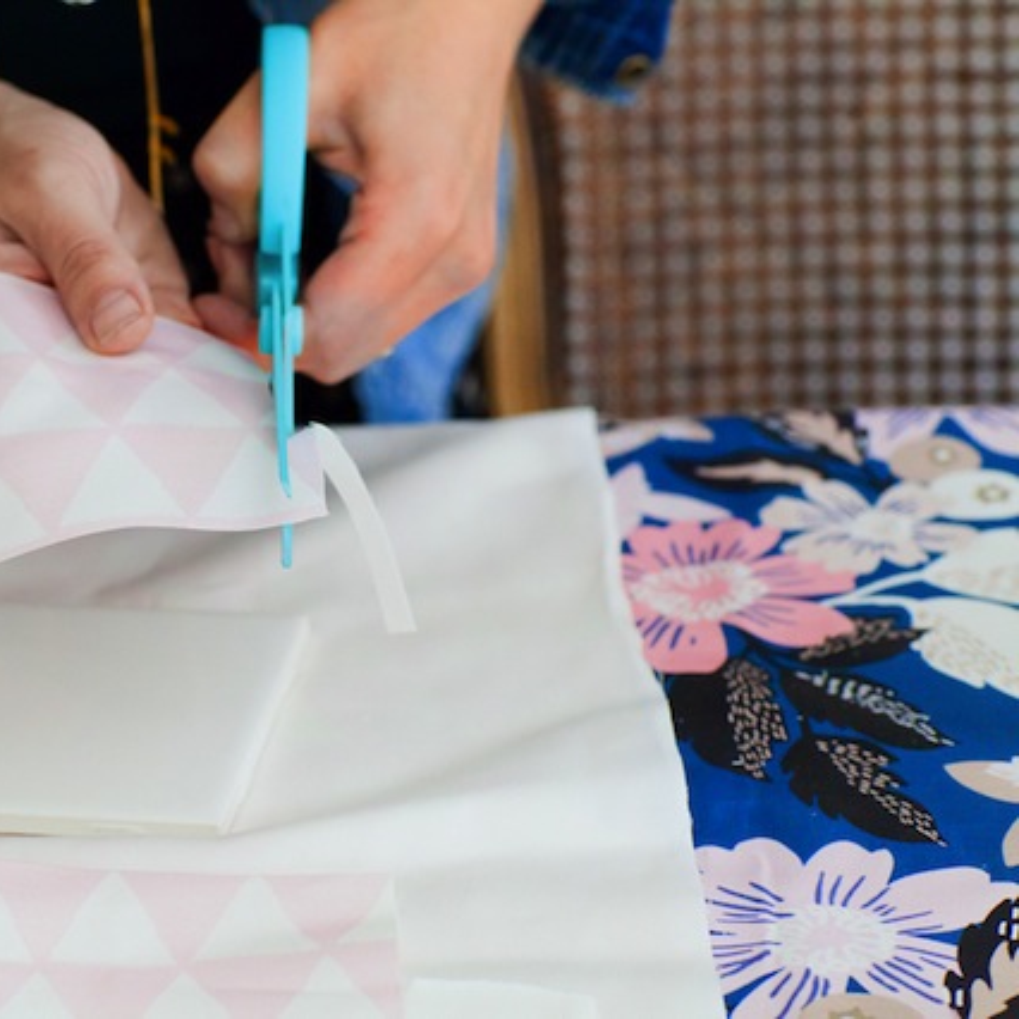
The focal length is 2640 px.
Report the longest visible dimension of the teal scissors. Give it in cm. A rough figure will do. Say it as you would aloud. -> fifteen centimetres
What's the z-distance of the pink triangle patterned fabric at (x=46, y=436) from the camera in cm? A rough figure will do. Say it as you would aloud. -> seventy-one centimetres
